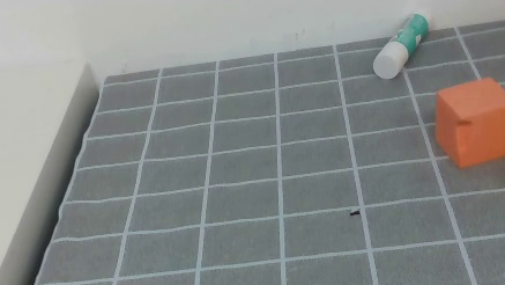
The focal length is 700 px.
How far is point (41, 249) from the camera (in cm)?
49.0
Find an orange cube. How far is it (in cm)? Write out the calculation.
Position in the image: (475, 111)
Endpoints: (467, 82), (486, 160)
Apparent span = sqrt((486 - 467)^2 + (160 - 82)^2) = 80 px
True span: about 5.3 cm
Distance from the camera = focal length * true span / apparent span = 700 * 5.3 / 80 = 46.4 cm
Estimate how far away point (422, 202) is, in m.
0.44
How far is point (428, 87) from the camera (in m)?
0.55
